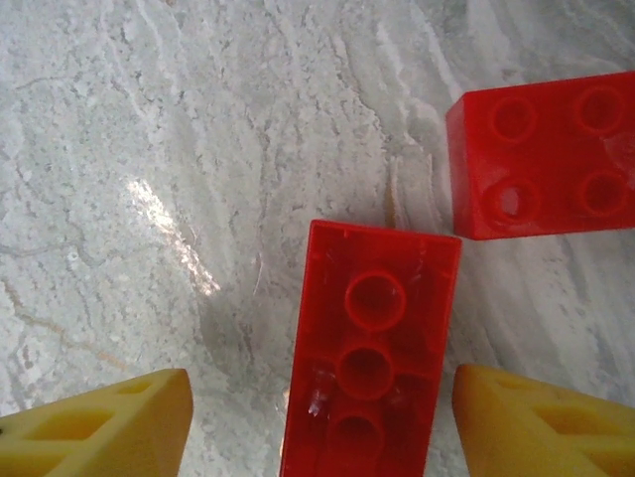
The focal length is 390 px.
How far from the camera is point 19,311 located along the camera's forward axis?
0.386 feet

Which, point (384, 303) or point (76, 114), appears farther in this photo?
point (76, 114)

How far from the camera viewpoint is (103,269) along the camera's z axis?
0.11 m

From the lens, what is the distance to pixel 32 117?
0.369ft

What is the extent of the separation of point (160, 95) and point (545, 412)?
118 millimetres

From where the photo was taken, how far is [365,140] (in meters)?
0.10

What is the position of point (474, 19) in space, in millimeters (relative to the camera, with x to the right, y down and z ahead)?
(39, -55, 97)

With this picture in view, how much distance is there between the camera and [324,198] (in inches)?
4.11

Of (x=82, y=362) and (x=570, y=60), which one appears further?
(x=82, y=362)

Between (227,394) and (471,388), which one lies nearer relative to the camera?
(471,388)

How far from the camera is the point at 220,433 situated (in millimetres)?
113

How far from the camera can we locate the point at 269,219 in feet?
0.35

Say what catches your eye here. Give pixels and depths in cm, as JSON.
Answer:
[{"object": "long red lego", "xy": [372, 348], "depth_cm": 8.5}]

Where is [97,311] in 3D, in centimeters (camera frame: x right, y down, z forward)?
(-6.6, 2.2, 11.5)

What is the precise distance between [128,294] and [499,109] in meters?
0.11

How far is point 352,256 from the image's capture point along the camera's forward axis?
0.282ft

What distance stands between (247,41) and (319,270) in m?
0.07

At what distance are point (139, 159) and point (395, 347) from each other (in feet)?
0.28
